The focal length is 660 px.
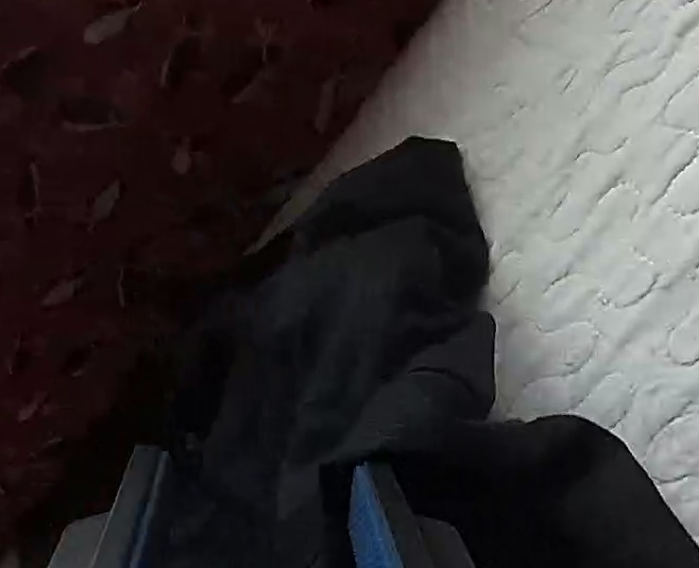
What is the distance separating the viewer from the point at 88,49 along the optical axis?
371 mm

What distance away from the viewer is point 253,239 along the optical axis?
489 millimetres

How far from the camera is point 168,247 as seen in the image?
47.5cm

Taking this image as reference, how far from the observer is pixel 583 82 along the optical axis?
0.260m

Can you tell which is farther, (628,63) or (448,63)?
(448,63)

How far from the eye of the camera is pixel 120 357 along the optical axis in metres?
0.526

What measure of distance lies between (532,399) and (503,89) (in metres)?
0.147

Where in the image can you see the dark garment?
(344,333)

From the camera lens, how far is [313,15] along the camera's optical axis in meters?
0.399

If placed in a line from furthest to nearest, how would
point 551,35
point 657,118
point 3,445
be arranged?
point 3,445
point 551,35
point 657,118

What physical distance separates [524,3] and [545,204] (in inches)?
4.53

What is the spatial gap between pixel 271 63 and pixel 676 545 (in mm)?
364

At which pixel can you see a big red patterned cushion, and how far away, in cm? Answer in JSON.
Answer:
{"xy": [132, 57], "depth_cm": 38.3}

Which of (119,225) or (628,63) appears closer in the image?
(628,63)

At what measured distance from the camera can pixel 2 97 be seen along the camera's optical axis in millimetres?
369

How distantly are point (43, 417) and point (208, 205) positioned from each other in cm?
26.8

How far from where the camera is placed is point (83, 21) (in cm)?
35.9

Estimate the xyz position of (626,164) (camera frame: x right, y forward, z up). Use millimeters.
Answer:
(108, 235, 45)

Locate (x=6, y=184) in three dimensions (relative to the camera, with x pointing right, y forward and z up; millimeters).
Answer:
(-235, 406, 71)
